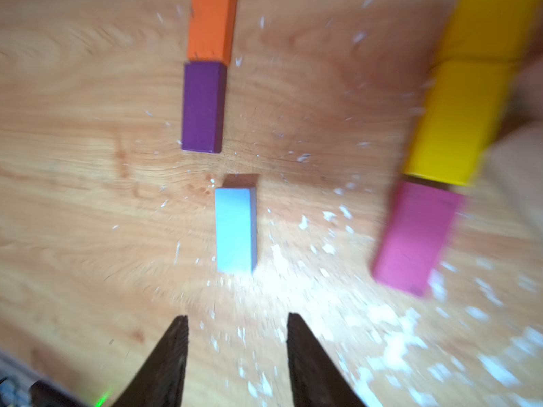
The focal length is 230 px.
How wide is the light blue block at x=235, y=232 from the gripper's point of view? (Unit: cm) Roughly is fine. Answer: 3 centimeters
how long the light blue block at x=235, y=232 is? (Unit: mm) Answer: 60 millimeters
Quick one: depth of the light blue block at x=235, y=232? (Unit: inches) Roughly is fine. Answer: 7 inches
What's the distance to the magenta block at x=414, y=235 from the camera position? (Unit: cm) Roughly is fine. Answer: 13 centimeters
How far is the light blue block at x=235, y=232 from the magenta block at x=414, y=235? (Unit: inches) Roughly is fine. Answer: 4 inches
